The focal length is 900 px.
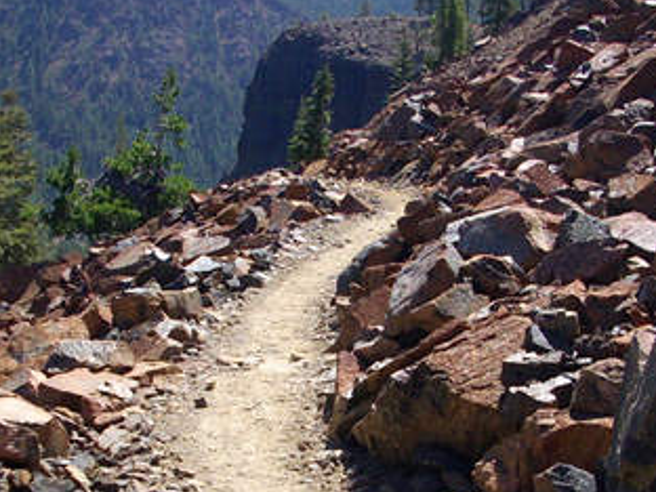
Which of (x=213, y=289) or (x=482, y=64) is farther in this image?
(x=482, y=64)

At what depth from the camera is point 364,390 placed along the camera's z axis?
1016cm

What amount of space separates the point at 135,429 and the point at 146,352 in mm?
2850

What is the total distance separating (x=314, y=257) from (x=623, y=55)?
9630 mm

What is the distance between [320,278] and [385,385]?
807 cm

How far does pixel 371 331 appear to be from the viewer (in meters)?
11.9

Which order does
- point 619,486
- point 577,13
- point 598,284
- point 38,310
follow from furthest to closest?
1. point 577,13
2. point 38,310
3. point 598,284
4. point 619,486

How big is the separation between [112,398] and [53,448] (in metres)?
2.18

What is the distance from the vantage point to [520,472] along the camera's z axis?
7821 mm

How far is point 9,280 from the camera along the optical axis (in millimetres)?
22567

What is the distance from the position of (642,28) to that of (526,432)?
19.3 meters

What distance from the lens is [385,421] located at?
9.39 meters

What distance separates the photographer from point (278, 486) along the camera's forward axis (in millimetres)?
9355

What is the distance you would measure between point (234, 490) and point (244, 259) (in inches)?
361

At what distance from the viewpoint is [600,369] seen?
8019mm

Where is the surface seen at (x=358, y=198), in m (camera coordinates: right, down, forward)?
(0.80, -1.21, 24.10)

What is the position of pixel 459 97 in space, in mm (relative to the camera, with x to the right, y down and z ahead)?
(4660, -5178, 32789)

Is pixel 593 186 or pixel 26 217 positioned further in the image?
pixel 26 217

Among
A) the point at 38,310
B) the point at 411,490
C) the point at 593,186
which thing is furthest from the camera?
the point at 38,310

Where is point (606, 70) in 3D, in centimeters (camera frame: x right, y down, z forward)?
(660, -410, 2194)

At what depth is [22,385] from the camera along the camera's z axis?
10601 millimetres

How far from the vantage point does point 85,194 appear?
140 ft

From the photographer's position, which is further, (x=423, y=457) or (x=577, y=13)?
(x=577, y=13)
